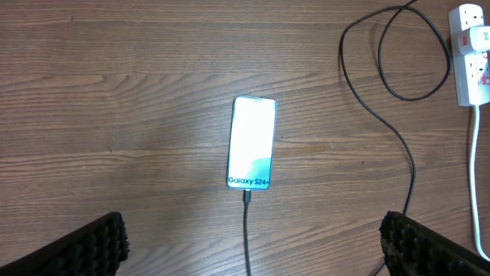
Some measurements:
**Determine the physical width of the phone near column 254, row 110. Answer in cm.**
Approximately 7.7 centimeters

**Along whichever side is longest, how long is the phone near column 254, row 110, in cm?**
Approximately 15.7 centimeters

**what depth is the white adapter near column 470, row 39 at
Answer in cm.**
Approximately 47.7 centimeters

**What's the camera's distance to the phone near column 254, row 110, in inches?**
Approximately 17.1 inches

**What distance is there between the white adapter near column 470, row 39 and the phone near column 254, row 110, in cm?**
Approximately 44.5 centimeters

